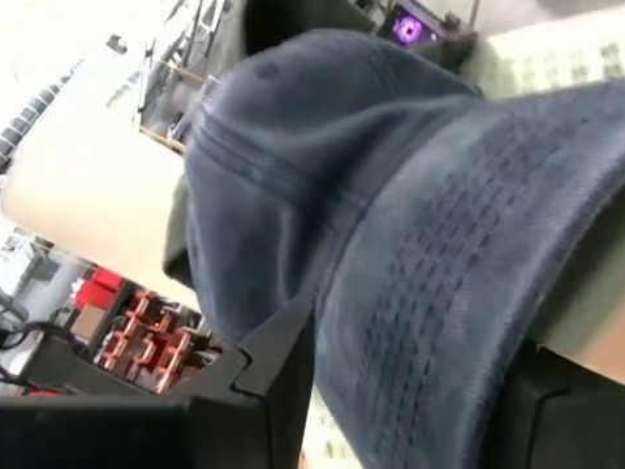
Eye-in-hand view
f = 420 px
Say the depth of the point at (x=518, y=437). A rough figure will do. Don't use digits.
six centimetres

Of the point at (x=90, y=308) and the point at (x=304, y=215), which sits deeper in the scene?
the point at (x=90, y=308)

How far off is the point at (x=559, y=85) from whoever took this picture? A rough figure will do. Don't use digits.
seventeen centimetres

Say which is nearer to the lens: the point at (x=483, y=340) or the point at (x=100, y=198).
the point at (x=483, y=340)

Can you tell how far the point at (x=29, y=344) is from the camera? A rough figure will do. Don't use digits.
sixty-three centimetres

